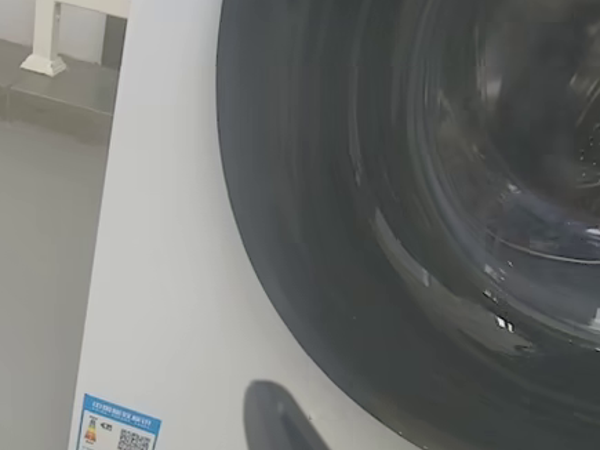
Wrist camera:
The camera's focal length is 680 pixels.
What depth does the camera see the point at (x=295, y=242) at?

383 mm

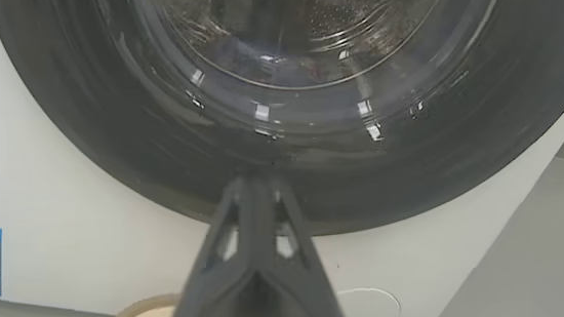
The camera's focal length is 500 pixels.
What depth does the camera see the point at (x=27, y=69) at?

354 mm

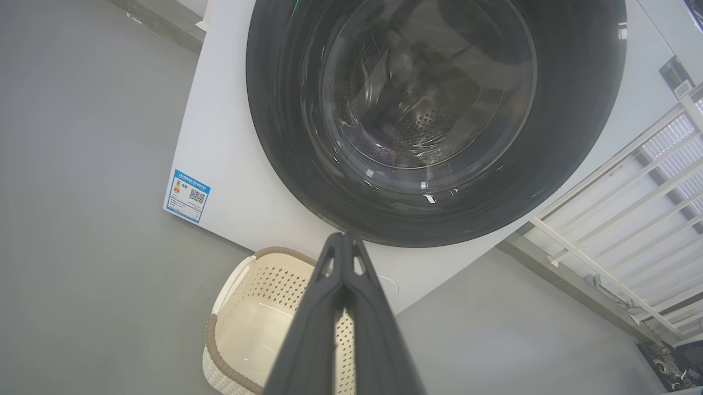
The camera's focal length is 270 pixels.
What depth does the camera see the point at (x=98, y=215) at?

447 mm

